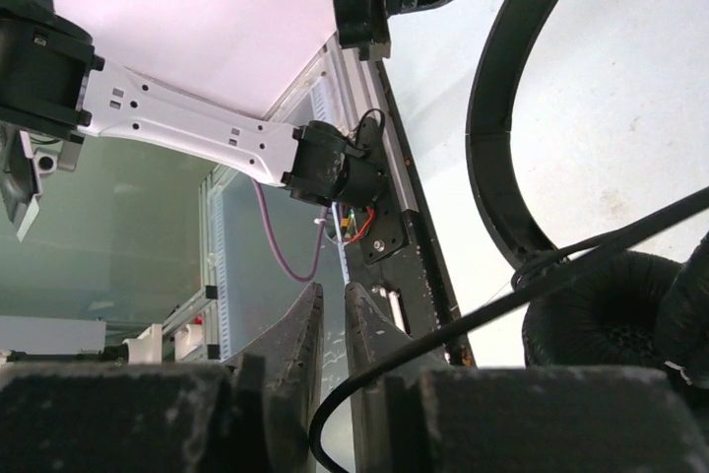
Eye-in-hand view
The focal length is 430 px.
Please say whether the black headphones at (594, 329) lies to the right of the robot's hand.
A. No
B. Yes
B
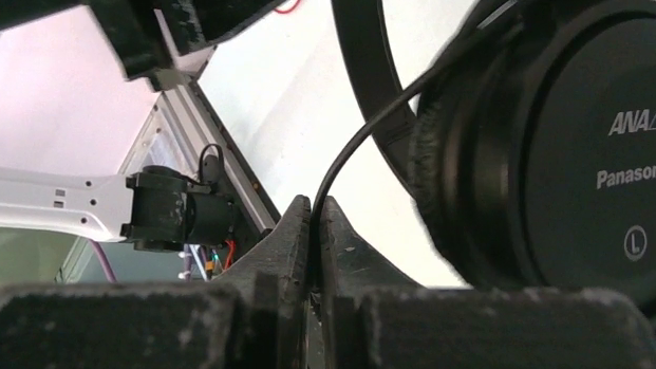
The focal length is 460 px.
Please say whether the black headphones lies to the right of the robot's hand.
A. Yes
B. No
A
